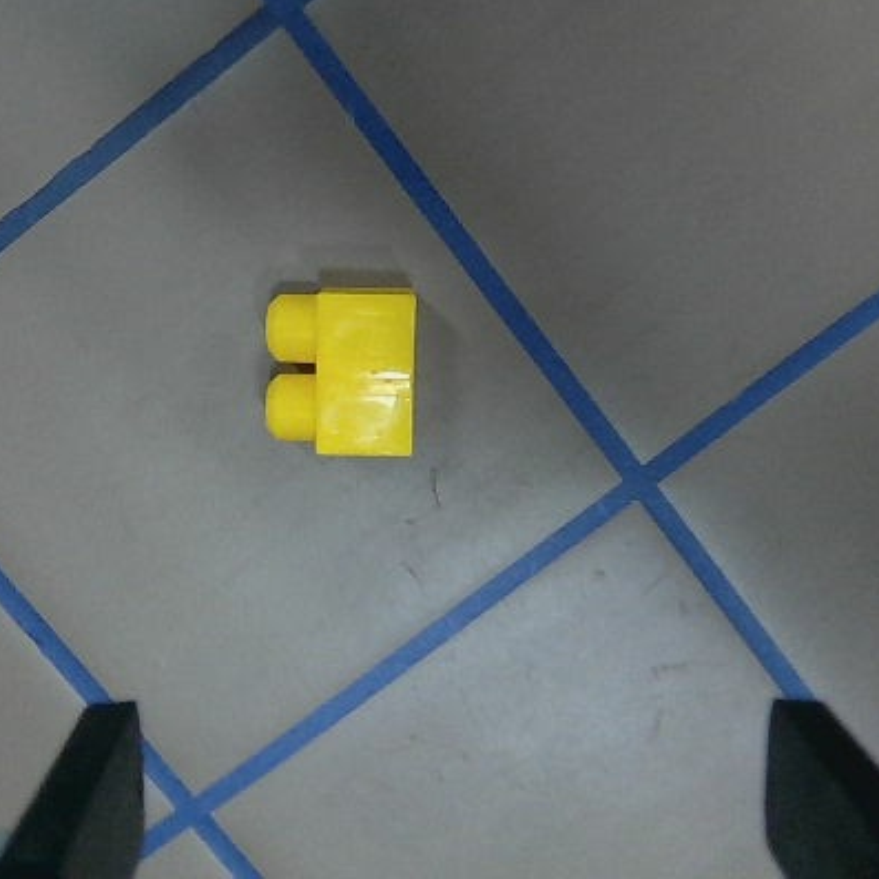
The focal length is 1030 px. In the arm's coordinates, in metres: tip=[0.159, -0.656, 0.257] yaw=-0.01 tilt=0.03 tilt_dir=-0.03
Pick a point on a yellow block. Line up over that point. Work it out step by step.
Yellow block: pixel (353, 335)
Spot straight below the gripper: (399, 433)
Gap right in the picture ≈ -0.017 m
Gap up in the picture ≈ 0.039 m
Picture right, in the arm's axes = (cos(yaw), sin(yaw)) = (cos(-0.01), sin(-0.01)) = (1.000, -0.010)
Picture up, in the arm's axes = (-sin(yaw), cos(yaw)) = (0.010, 1.000)
Move = gap right × picture right + gap up × picture up = -0.017 × (1.000, -0.010) + 0.039 × (0.010, 1.000) = (-0.017, 0.039) m
Target = tip + move = (0.159, -0.656) + (-0.017, 0.039) = (0.142, -0.617) m
Distance to move = √((-0.017)² + 0.039²) = 0.043 m
Lined up before moving (within 0.02 m)? 0.043 ≥ 0.02, so no
